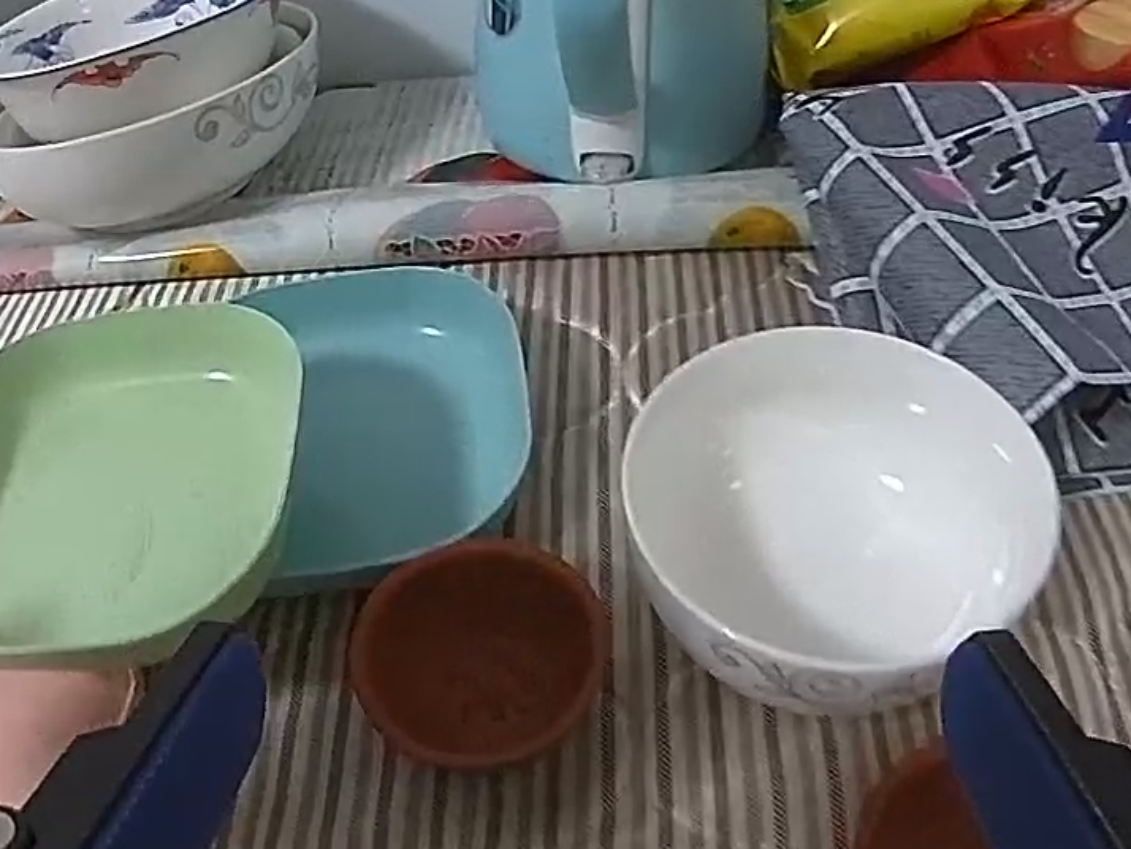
The estimated width of the small terracotta-coloured bowl at column 482, row 645 is 7 cm.
The distance from the camera to the white round bowl at column 156, row 38 is 38 cm.
Measured in 3D, the distance from the small terracotta-coloured bowl at column 482, row 645 to the white round bowl at column 156, row 38 is 29 cm.
